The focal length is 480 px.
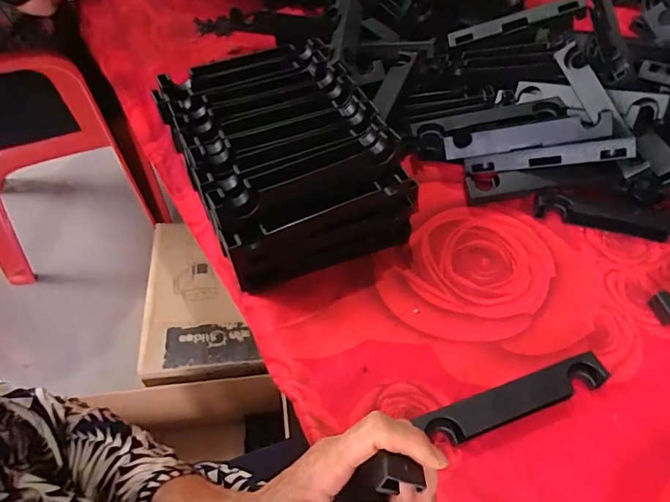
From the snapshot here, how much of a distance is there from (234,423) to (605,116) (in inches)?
30.15

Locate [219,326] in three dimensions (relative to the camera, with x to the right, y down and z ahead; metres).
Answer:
(-0.195, 0.129, 0.831)

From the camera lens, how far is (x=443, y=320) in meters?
0.486

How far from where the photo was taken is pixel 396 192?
19.46 inches

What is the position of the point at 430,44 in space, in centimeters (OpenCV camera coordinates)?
(14.3, -30.9, 69.9)

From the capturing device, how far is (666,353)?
18.07 inches

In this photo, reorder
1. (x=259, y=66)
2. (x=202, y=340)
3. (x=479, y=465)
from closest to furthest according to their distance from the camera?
(x=479, y=465)
(x=259, y=66)
(x=202, y=340)

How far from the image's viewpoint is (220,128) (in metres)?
0.486

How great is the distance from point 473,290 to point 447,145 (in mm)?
187

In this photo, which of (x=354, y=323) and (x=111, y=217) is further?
(x=111, y=217)

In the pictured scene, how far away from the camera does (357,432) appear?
0.845ft

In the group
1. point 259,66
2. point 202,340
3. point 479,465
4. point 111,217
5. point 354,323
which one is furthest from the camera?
point 111,217

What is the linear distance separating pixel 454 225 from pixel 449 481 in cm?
29.0

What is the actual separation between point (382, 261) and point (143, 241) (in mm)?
889

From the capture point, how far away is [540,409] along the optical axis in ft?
1.386

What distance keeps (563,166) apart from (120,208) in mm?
1068

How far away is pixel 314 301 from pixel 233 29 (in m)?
0.495

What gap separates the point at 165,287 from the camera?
0.876 metres

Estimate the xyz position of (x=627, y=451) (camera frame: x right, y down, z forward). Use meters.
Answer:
(0.260, 0.179, 0.402)

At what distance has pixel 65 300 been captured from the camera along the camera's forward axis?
3.542 feet

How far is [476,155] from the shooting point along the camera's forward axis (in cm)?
58.9

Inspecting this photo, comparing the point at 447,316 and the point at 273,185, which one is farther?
the point at 447,316

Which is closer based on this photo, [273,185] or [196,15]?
[273,185]
